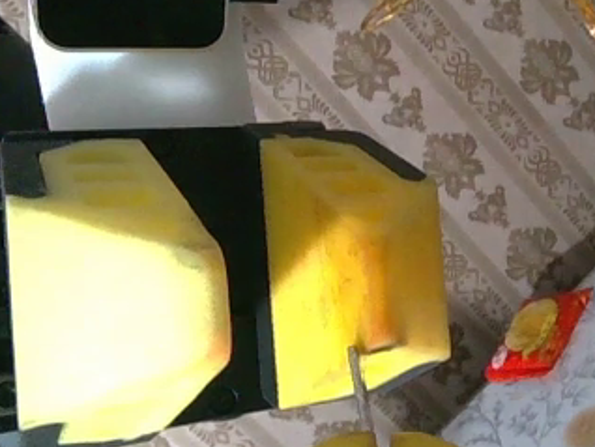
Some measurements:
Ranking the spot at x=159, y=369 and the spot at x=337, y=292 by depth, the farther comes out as the spot at x=337, y=292.
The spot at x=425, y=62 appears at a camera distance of 711 millimetres.
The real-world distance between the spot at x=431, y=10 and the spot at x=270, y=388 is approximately 604 millimetres.
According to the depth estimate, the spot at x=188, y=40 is 175 millimetres from the camera.
